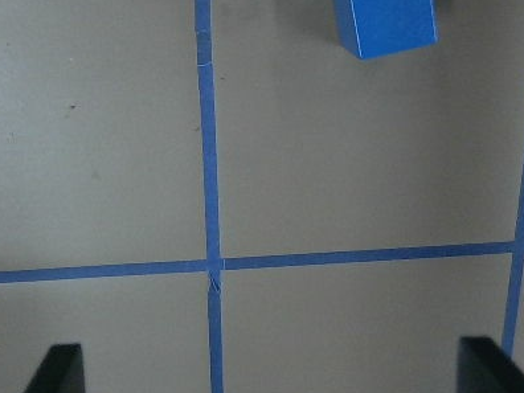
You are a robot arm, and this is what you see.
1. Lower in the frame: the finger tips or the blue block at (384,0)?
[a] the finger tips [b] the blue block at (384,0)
a
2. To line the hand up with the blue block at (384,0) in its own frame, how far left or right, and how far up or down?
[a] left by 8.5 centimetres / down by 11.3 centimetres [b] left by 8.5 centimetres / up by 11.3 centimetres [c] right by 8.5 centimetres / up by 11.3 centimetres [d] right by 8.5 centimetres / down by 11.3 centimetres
c
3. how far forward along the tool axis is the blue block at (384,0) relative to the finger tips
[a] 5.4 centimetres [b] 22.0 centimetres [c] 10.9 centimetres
b
